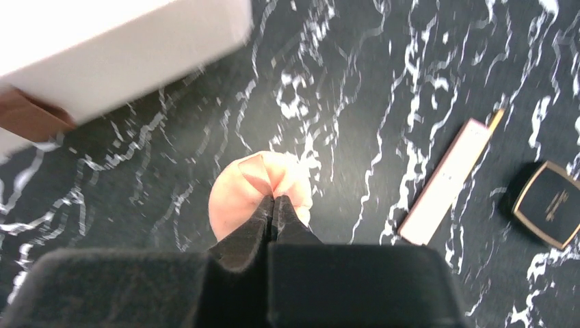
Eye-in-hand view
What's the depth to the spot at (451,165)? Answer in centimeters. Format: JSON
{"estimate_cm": 27.1}
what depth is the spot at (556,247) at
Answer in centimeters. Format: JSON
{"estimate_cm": 27.2}
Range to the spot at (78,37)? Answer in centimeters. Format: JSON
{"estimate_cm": 12.9}
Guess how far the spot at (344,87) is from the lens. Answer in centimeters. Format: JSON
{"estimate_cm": 28.4}
